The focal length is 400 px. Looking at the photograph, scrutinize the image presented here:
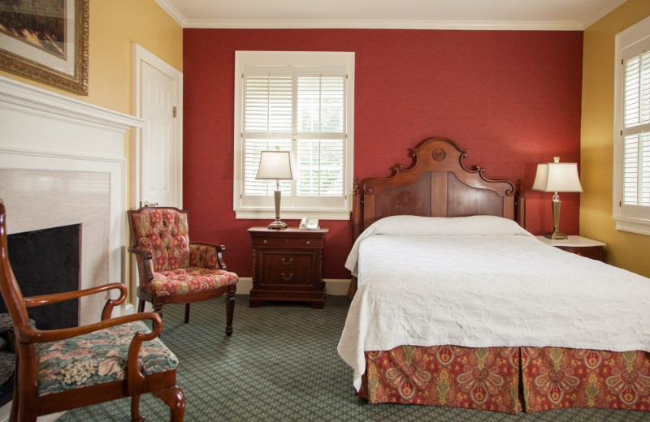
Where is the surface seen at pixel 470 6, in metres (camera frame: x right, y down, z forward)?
(1.35, -1.91, 3.75)

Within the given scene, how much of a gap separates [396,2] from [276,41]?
129 cm

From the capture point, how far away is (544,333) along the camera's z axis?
6.51 ft

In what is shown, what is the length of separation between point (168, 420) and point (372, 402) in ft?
3.28

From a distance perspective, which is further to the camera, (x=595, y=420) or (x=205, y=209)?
(x=205, y=209)

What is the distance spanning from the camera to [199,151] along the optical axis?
14.0ft

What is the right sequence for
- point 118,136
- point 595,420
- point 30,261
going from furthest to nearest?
point 118,136, point 30,261, point 595,420

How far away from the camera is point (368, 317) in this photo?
2.04m

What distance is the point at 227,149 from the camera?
14.0 feet

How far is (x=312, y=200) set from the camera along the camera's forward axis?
4.23 metres

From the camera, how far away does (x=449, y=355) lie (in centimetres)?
204

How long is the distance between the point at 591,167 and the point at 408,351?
317cm

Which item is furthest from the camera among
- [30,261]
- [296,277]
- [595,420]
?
[296,277]

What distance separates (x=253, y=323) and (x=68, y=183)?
1.72 meters

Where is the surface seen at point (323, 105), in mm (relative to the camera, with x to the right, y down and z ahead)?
(-13, -1100, 4211)

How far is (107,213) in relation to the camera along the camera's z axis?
113 inches

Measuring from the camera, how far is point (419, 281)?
2.10 meters

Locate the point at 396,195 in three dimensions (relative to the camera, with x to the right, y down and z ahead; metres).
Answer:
(0.74, -0.15, 4.13)

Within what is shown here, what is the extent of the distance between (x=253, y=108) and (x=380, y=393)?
124 inches

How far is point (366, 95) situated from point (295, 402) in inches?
122

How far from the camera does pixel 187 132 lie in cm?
426

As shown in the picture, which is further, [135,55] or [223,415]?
[135,55]
